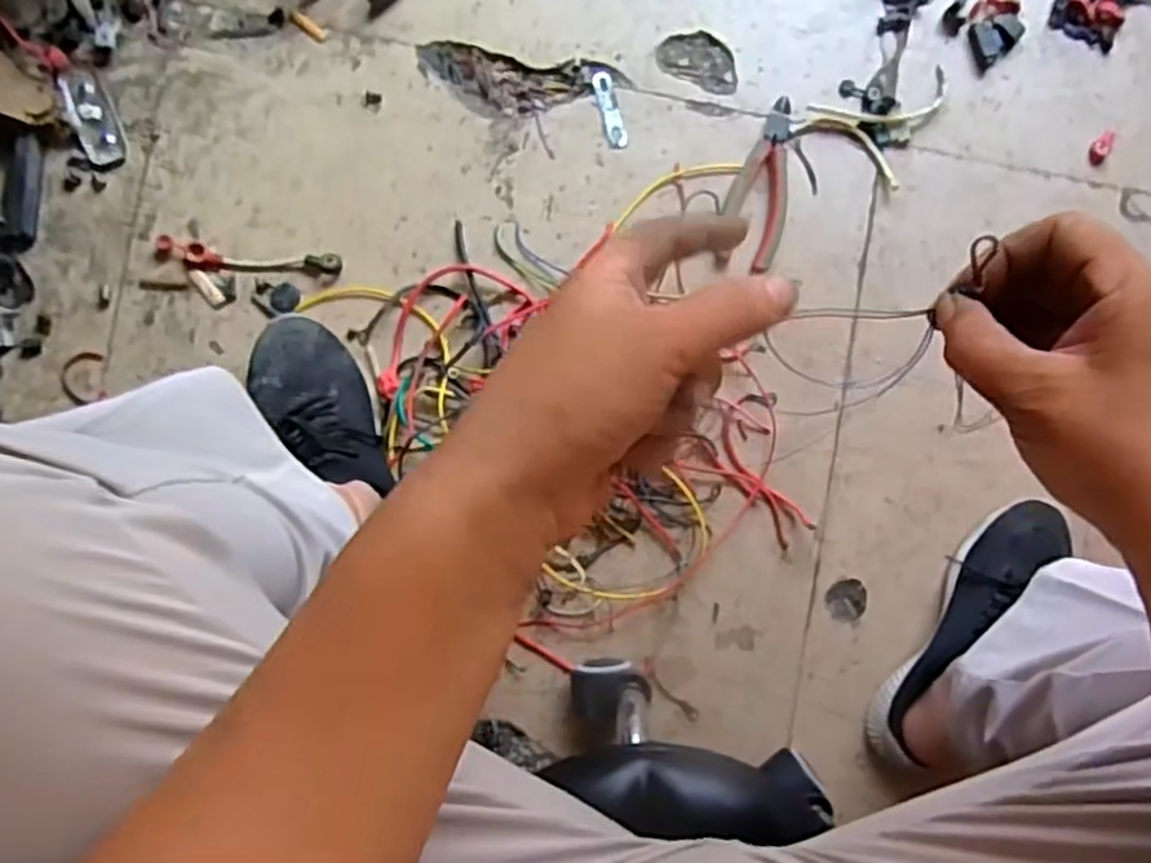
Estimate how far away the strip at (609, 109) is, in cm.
70.5
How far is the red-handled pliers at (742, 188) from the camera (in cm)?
70.9
